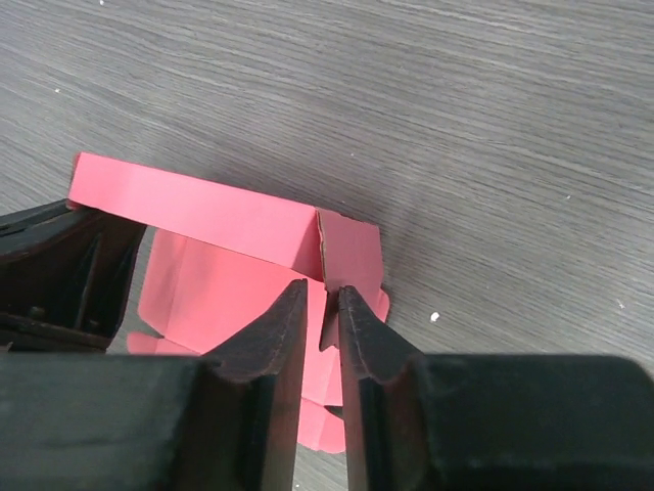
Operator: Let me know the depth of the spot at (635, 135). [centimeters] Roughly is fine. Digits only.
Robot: 17
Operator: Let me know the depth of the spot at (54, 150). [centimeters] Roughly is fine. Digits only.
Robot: 30
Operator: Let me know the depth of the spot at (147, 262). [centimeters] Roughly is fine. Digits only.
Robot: 27
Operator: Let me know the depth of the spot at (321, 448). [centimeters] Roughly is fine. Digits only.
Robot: 23
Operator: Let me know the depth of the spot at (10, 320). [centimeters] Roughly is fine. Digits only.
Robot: 15
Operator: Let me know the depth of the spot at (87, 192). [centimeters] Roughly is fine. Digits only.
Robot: 18
